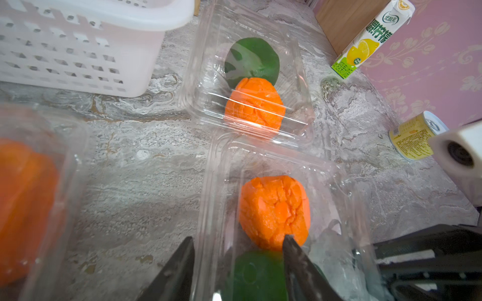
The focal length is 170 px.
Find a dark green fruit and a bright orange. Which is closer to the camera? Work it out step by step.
Dark green fruit: at (251, 59), depth: about 21.0 cm
Bright orange: at (273, 200), depth: about 13.6 cm
Compare the depths: 13.6 < 21.0
Answer: bright orange
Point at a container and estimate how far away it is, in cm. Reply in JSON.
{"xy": [230, 23], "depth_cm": 32.5}
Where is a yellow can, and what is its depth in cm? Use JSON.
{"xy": [409, 137], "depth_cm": 32.7}
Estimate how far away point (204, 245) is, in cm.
14.7
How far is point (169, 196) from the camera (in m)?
0.154
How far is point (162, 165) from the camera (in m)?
0.164
